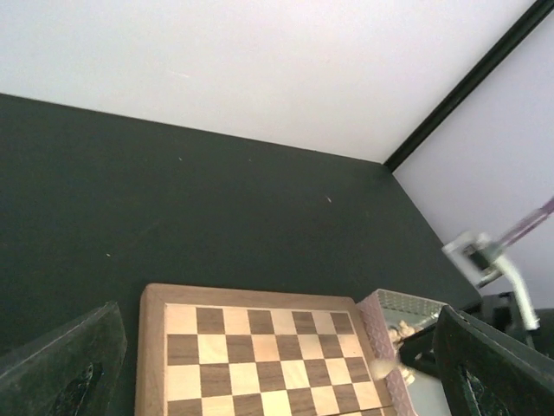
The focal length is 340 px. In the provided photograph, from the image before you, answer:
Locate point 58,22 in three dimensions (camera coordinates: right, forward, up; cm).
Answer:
(-28.1, 42.9, 24.0)

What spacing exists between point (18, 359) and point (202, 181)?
479mm

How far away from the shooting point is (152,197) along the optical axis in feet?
1.516

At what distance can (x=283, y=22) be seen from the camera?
53.7cm

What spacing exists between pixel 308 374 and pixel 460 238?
226mm

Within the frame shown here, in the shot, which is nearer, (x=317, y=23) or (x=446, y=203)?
(x=317, y=23)

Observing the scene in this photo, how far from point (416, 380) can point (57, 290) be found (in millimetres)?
468

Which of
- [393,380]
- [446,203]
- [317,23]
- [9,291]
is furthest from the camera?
[446,203]

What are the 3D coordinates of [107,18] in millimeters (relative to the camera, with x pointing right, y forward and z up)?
(-226, 445, 254)

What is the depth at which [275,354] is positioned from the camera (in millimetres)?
372

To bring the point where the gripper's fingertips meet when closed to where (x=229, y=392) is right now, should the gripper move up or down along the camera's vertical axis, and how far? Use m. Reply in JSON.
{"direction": "down", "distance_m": 0.140}

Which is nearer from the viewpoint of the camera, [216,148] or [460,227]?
[216,148]

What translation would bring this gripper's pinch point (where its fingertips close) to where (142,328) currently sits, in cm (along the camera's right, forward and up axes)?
(-13.3, 23.3, -8.1)

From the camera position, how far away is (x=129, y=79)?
1.707ft

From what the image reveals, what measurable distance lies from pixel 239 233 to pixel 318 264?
136 mm

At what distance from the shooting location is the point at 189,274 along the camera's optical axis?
41.1 cm

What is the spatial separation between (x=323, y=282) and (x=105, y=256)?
11.90 inches

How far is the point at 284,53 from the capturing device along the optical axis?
0.582 m

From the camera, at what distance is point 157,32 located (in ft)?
1.577

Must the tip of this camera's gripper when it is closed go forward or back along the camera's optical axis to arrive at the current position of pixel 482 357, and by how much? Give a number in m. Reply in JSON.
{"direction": "back", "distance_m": 0.023}

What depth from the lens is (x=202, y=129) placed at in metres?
0.647

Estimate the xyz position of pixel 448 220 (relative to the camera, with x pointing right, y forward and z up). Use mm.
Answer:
(424, 839, -25)

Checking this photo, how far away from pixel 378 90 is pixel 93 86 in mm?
550

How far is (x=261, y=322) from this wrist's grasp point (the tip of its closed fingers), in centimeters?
30.9

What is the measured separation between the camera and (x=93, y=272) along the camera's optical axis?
0.356 meters

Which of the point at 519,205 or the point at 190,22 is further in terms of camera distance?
the point at 519,205

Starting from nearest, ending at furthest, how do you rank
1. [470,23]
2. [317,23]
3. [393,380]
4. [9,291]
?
[9,291] < [393,380] < [317,23] < [470,23]
